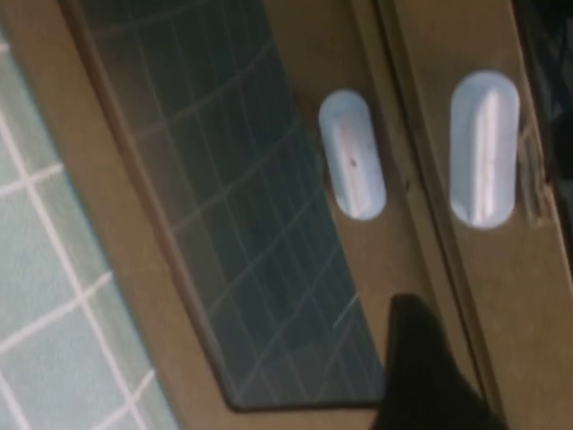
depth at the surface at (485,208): 15 cm.
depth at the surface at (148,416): 27 cm.
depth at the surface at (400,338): 9 cm.
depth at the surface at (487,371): 18 cm.
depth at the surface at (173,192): 22 cm.
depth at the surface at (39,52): 22 cm.
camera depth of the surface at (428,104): 16 cm.
